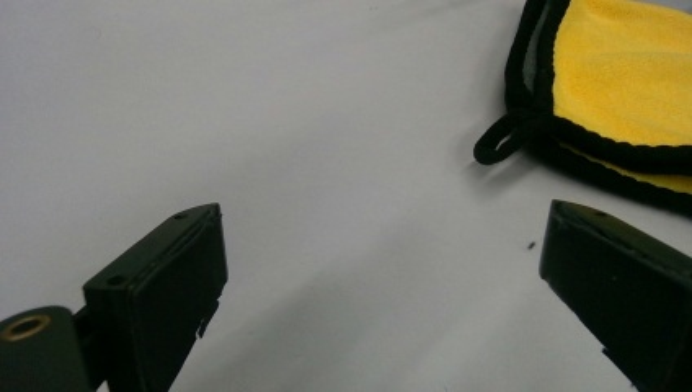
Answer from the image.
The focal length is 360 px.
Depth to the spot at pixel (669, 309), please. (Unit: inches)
2.4 inches
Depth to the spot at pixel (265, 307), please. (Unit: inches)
5.4 inches
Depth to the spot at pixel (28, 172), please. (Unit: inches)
6.4 inches
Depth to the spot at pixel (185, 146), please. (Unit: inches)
7.1 inches
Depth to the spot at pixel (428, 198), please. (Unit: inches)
6.9 inches
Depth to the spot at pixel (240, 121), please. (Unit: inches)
7.7 inches
